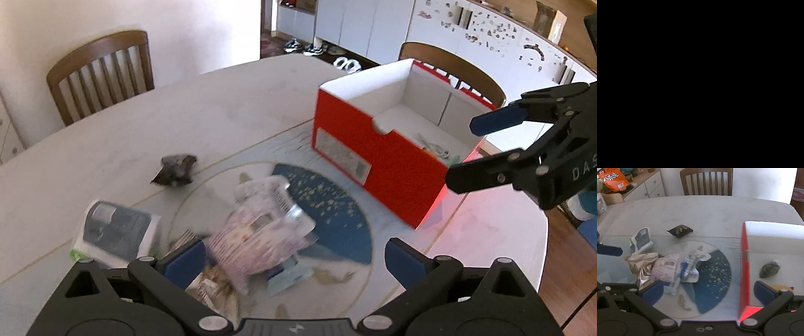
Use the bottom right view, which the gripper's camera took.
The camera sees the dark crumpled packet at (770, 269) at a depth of 28.9 cm.
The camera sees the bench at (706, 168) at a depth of 89.8 cm.
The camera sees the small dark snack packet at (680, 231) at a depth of 41.9 cm.
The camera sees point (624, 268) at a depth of 37.9 cm.
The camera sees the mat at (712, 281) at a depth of 32.2 cm.
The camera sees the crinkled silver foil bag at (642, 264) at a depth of 30.5 cm.
